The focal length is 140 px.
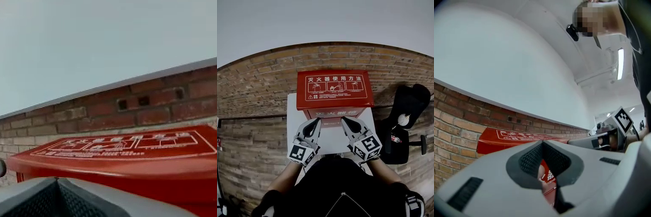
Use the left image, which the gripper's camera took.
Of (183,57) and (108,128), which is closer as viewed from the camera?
(183,57)

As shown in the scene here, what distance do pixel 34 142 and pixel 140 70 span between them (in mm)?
664

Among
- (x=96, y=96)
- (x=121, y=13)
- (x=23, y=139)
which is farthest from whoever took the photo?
(x=23, y=139)

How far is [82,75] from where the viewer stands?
0.424 metres

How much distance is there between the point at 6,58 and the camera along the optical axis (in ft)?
1.896

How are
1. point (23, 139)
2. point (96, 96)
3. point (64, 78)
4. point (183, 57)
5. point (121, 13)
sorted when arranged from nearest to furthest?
point (183, 57), point (121, 13), point (64, 78), point (96, 96), point (23, 139)

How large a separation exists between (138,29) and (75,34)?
20.8cm

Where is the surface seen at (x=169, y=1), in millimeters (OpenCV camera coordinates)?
(189, -286, 333)

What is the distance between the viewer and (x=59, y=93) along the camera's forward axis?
0.454 metres

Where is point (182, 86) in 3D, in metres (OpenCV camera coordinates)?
(0.246, -0.069, 0.462)

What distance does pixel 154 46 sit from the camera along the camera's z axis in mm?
355

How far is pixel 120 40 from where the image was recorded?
1.256 ft

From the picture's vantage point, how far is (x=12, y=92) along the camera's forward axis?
0.555 m

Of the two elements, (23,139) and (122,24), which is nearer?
(122,24)

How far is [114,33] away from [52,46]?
0.808 feet

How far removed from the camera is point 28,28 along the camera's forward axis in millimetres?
516

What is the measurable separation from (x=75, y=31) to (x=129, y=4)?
0.195 metres

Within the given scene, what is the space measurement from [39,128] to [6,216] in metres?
0.697

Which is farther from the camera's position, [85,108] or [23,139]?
[23,139]

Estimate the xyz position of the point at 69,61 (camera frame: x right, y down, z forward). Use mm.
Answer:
(-126, -162, 440)

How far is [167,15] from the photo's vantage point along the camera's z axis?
0.339m

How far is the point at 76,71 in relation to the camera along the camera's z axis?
43.1cm

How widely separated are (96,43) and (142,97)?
0.241 m
